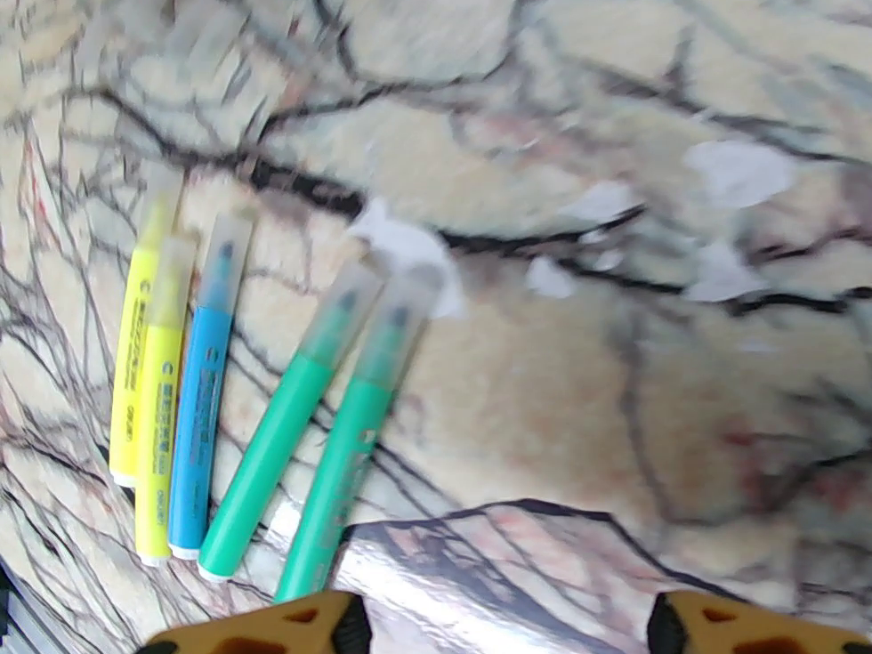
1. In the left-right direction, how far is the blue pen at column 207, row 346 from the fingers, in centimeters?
left 11.2 cm
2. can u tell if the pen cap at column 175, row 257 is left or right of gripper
left
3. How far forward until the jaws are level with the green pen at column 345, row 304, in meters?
about 0.110 m
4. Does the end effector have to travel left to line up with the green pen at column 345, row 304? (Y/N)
Y
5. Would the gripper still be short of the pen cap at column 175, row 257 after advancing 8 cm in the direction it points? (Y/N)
Y
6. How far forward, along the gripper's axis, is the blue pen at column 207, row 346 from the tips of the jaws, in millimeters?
about 105 mm
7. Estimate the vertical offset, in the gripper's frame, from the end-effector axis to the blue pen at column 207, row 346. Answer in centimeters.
down 2.6 cm
